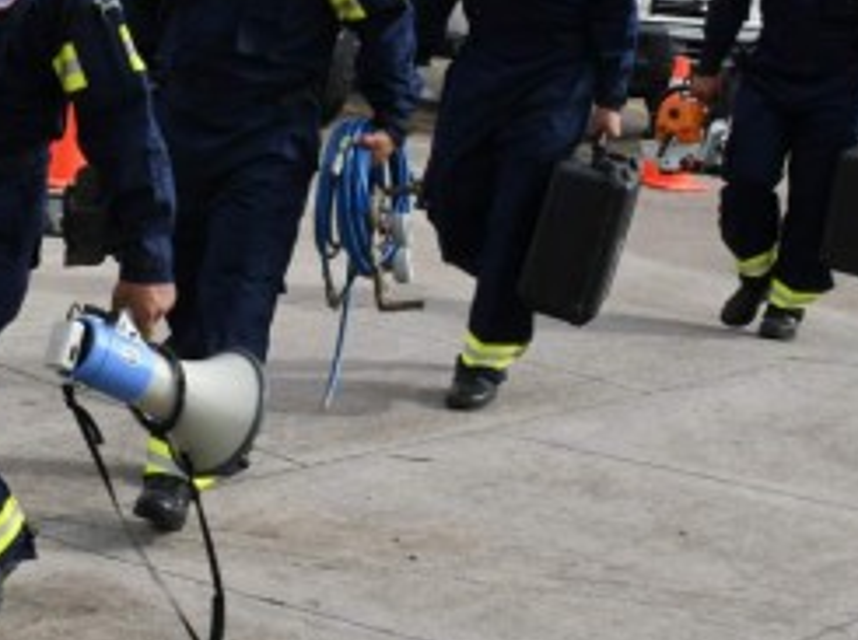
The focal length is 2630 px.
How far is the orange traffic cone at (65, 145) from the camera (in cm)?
1232.0
